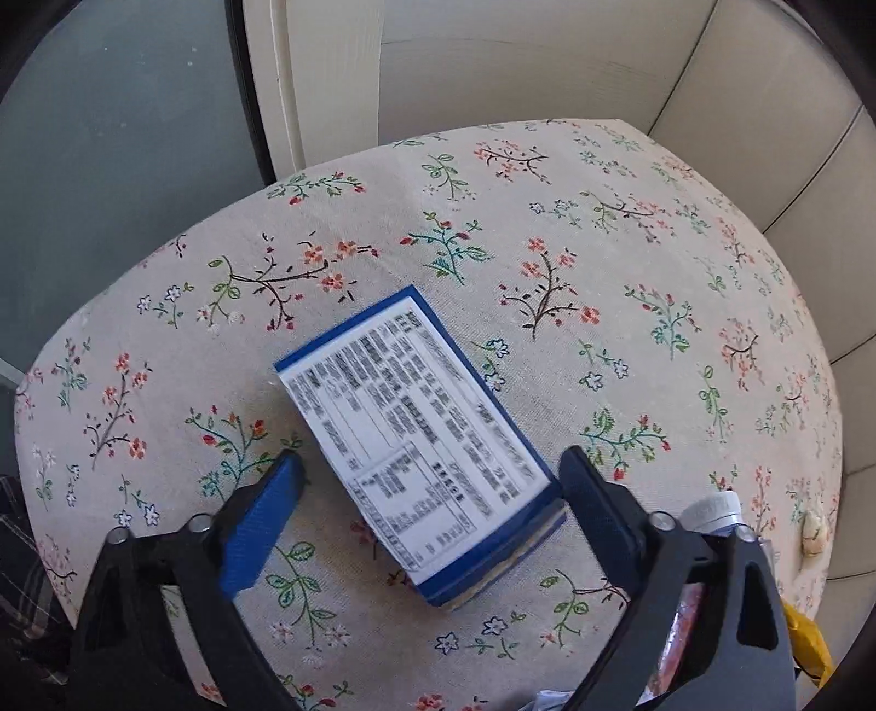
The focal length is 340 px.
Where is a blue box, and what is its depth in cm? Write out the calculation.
Location: (422, 443)
Edge pixels: (348, 493), (489, 391)
Size in the image = sqrt((489 - 348)^2 + (493 - 391)^2) = 174 px
Physical size ≈ 5.2 cm
Distance from the camera = focal length * physical size / size in the image = 340 * 5.2 / 174 = 10.2 cm
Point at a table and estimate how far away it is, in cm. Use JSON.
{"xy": [548, 181], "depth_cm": 18.6}
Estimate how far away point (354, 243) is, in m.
0.15
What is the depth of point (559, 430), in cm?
12.6
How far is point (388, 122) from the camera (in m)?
0.31
